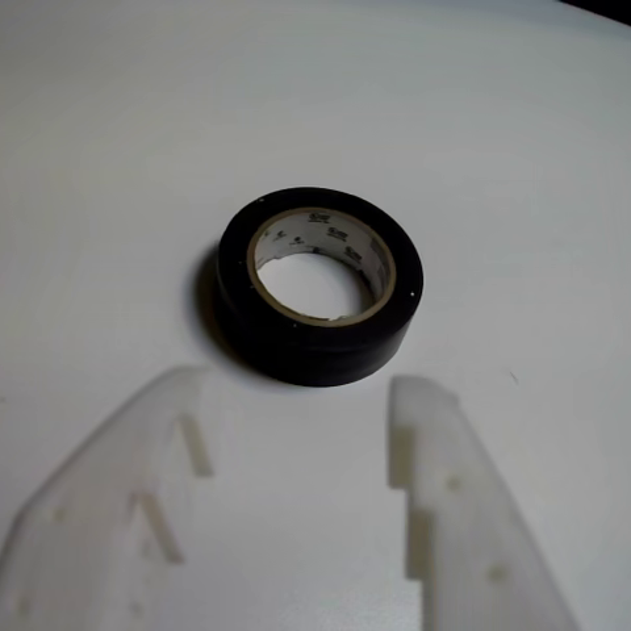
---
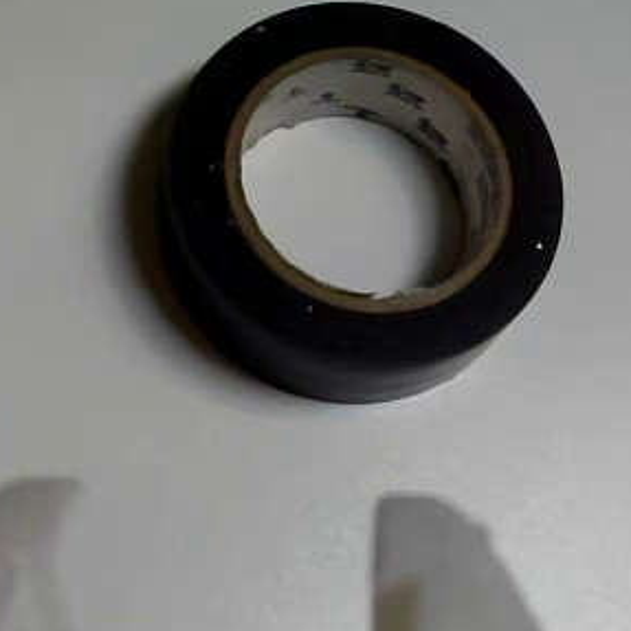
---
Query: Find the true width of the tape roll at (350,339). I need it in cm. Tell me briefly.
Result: Just about 9.3 centimeters.
